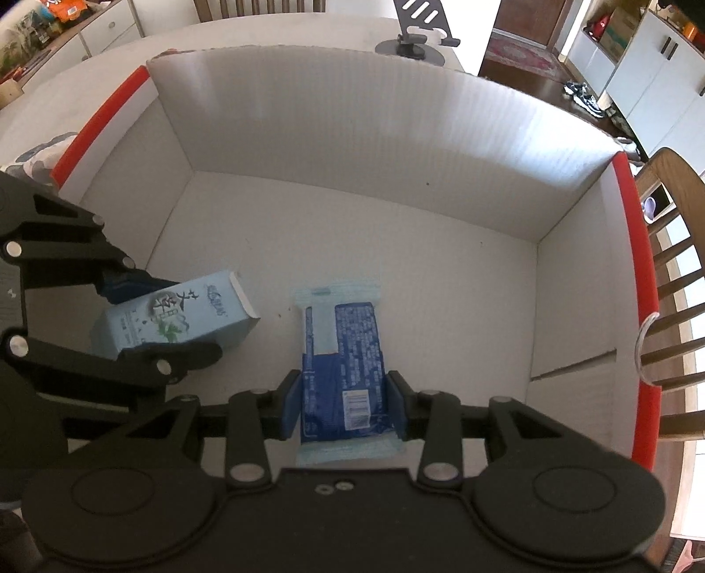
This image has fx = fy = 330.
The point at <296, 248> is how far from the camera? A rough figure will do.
Approx. 20 cm.
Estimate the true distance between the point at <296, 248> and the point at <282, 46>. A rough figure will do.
Approx. 12 cm.
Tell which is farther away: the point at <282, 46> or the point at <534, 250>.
The point at <534, 250>.
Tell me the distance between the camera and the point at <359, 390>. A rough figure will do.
Approx. 13 cm.
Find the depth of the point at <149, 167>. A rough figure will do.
Approx. 17 cm.
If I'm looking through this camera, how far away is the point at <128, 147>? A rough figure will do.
Approx. 14 cm.
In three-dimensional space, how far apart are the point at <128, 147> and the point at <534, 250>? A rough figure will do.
Approx. 27 cm.
